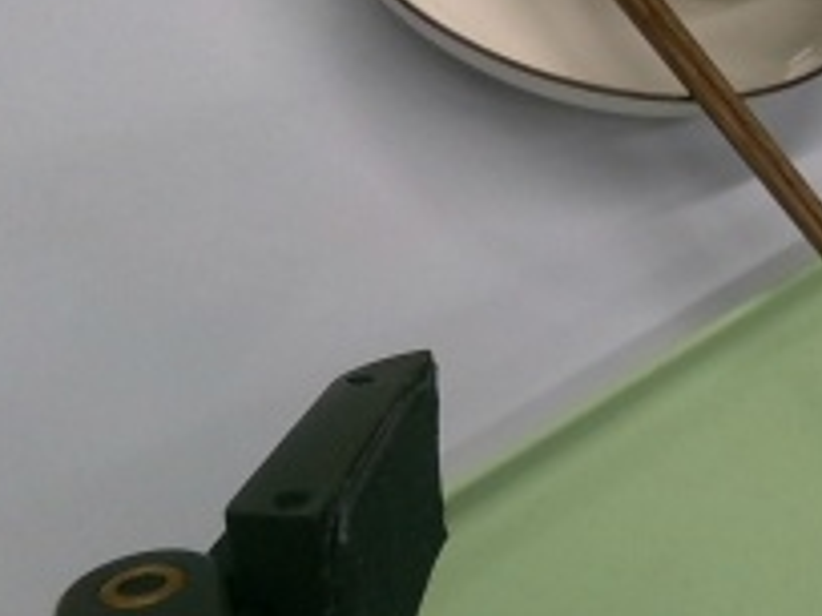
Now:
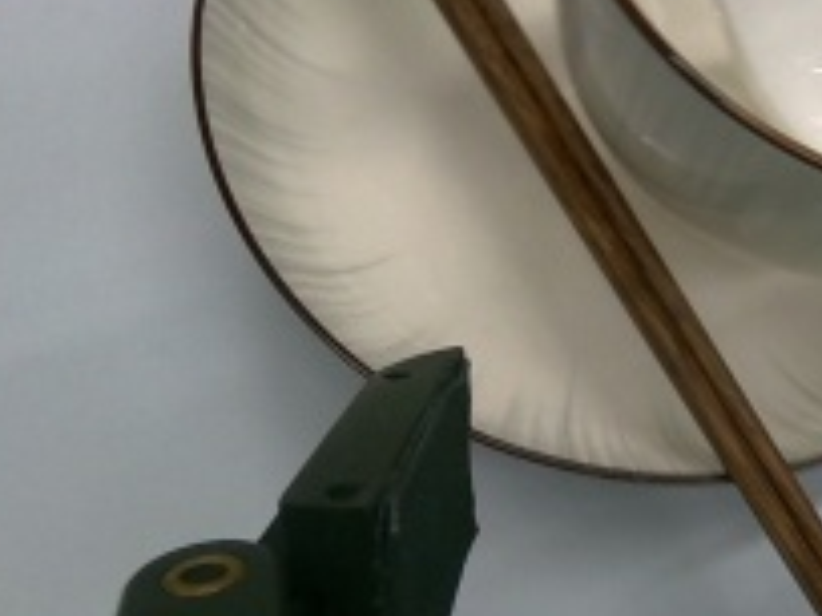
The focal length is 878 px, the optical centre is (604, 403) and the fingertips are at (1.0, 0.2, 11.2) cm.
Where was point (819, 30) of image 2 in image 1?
out of view
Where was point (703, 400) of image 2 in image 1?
[668, 45]
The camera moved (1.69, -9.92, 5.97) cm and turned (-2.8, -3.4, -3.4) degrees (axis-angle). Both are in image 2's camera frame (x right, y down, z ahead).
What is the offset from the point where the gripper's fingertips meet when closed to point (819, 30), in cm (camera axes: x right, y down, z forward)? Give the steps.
In image 1: out of view, so can't triangulate
Estimated depth ~ 19.2 cm
Right of the camera = (x - centre x) * depth / focal length = (819 - 604) * 19.2 / 878 = 4.7 cm
Down from the camera = (y - centre y) * depth / focal length = (30 - 403) * 19.2 / 878 = -8.2 cm
Offset = (right, down, depth) - fingertips = (4.7, -8.2, 19.2) - (1.0, 0.2, 11.2) = (3.7, -8.4, 8.0) cm
Would the fingertips close on that exact spot? no
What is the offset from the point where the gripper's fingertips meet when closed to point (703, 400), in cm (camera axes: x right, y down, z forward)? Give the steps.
In image 1: (668, 45)
Lens distortion: small
With the camera's turn undone = (668, 45) rotated by (2.8, 3.4, 3.4) degrees = (746, -3)
Disparity in y = -3 - 400 = -403 px
Pixels from centre = -3 - 403 = -406 px
Depth = (focal length * move down - pixels from centre * move ahead) / disparity = (878 * (-9.92) - (-406) * 5.97) / (-403) = (-8709.76 - (-2423.82)) / (-403) = -6285.94 / (-403) = 15.6 cm
Right of the camera = (x - centre x) * depth / focal length = (703 - 604) * 15.6 / 878 = 1.8 cm
Down from the camera = (y - centre y) * depth / focal length = (400 - 403) * 15.6 / 878 = -0.1 cm
Offset = (right, down, depth) - fingertips = (1.8, -0.1, 15.6) - (1.0, 0.2, 11.2) = (0.8, -0.3, 4.4) cm
Would the fingertips close on that exact spot? no
